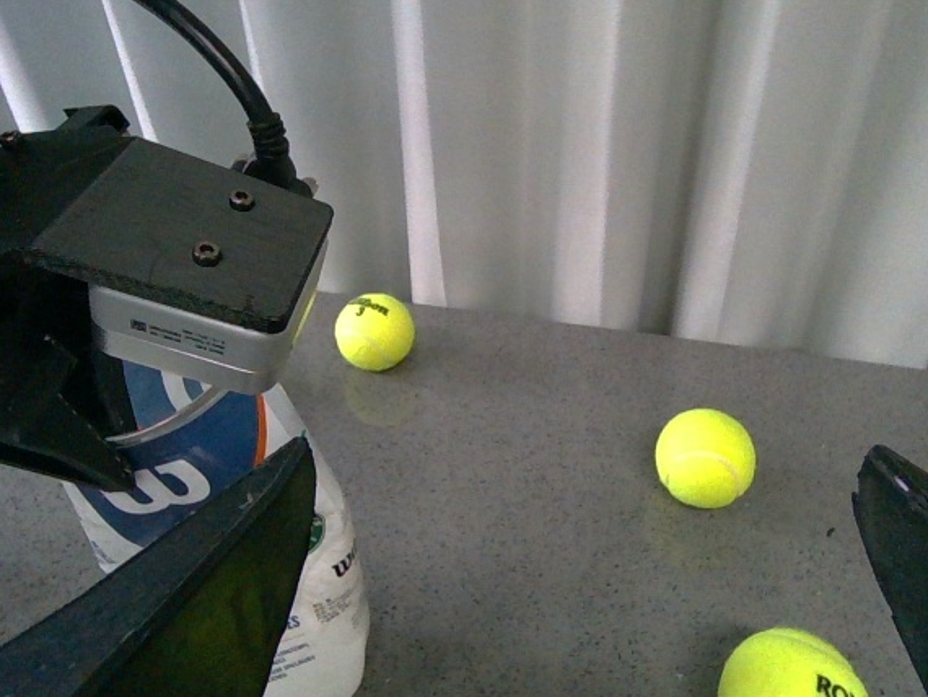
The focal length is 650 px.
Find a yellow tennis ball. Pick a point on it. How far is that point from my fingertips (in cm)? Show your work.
Where the fingertips would meet: pixel (572, 459), depth ≈ 10.0 cm
Yellow tennis ball: pixel (704, 451), depth ≈ 42.9 cm
Forward = object depth - fingertip depth = 42.9 - 10.0 = 32.9 cm
Right of the fingertips ≈ 11.3 cm
Down from the fingertips ≈ 6.9 cm
Straight-line distance = √(forward² + right² + down²) = √(32.9² + 11.3² + 6.9²) = 35.5 cm
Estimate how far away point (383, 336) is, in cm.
56.2
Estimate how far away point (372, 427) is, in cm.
52.7
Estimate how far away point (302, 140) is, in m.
0.614
